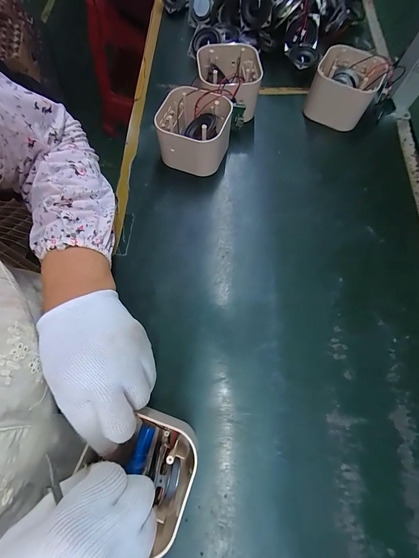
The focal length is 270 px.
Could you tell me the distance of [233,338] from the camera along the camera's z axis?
0.300 meters

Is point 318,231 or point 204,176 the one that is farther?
point 204,176

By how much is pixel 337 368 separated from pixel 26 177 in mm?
388

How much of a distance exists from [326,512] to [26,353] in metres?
0.297

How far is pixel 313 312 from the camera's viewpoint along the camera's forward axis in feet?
1.017

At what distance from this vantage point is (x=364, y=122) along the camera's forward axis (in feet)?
1.359

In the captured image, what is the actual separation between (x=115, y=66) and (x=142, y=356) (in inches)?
49.23

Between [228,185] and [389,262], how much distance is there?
0.755 feet

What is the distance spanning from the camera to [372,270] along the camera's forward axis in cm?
33.0

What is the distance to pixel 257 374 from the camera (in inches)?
11.27

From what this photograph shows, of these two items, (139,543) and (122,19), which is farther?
(122,19)

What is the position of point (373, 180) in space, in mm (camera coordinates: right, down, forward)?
(231, -139, 383)

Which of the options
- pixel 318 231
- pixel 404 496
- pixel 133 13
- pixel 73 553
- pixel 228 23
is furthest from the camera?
pixel 133 13

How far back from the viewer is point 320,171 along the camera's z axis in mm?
389

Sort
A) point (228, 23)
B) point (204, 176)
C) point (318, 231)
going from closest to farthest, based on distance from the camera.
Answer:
point (318, 231) → point (204, 176) → point (228, 23)

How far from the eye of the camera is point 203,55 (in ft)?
1.286

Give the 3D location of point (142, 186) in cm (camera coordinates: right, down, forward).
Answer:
(-9.7, -13.3, 38.3)

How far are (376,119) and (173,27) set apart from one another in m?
0.417

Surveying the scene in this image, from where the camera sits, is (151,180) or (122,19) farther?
(122,19)

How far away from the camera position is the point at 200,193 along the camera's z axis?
0.381m

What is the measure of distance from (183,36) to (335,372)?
63.0cm

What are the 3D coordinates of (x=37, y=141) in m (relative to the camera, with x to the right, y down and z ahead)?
(-0.167, -0.133, 0.258)

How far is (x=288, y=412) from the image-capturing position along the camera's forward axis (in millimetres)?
274
